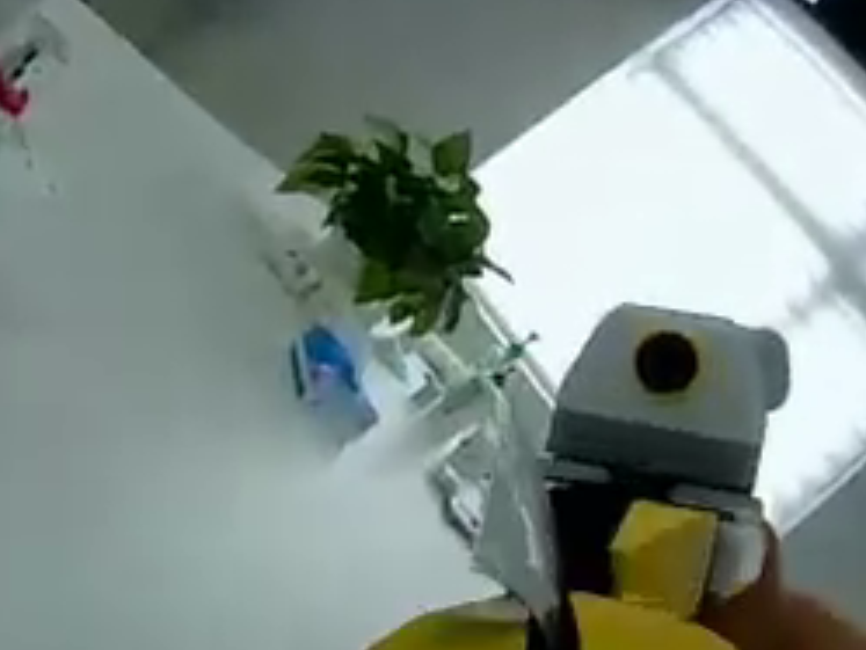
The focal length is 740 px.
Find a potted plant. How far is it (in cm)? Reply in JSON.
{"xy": [401, 213], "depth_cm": 111.3}
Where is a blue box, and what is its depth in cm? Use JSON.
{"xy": [332, 380], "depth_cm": 83.1}
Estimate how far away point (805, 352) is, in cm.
245.3
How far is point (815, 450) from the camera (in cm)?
237.4
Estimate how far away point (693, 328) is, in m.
0.271
